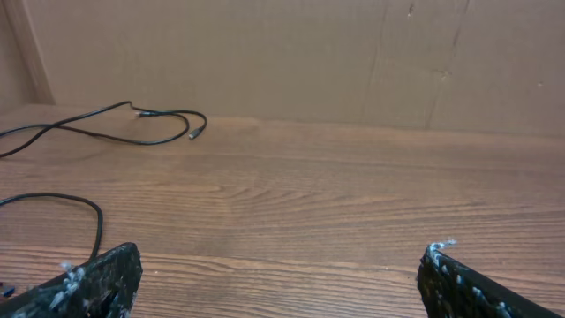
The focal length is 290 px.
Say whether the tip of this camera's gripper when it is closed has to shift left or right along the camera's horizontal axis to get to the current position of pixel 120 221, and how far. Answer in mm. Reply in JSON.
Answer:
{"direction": "left", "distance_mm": 190}

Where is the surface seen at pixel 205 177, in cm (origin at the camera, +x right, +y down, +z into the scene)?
(-11.5, 2.6, 41.9)

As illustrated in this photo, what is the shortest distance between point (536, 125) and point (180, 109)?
77.4cm

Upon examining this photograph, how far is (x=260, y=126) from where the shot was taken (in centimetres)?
58.3

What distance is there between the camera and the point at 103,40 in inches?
22.00

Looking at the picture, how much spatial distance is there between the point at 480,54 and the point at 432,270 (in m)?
0.617

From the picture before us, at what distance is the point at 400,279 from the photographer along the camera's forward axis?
0.287m

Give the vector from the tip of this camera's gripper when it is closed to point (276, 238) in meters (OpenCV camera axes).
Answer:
(-0.007, 0.056, 0.230)

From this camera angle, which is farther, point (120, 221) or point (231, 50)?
point (231, 50)

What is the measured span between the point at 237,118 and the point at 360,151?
0.870 feet

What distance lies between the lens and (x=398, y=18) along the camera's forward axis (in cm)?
52.3

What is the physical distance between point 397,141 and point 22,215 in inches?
22.91

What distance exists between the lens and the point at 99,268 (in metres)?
0.074

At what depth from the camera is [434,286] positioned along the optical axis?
87 mm

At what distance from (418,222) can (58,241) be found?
16.35 inches

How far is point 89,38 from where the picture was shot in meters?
0.558

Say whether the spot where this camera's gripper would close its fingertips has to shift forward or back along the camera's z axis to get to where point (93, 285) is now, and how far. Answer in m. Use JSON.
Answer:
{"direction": "back", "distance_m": 0.023}

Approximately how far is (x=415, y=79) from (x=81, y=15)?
66.0 centimetres

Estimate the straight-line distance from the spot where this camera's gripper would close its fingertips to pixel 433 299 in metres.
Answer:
0.048

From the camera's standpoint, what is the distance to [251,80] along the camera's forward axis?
0.589 meters

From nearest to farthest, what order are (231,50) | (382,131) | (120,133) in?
(120,133) < (231,50) < (382,131)

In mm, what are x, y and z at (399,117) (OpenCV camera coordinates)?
(249, -91, 616)

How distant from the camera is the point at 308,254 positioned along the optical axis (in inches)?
12.11

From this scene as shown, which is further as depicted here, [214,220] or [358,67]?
[358,67]

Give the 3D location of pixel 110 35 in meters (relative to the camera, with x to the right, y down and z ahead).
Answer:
(-0.338, -0.243, 0.555)

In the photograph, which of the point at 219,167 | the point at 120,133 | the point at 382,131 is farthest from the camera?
the point at 382,131

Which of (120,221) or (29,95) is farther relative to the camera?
(29,95)
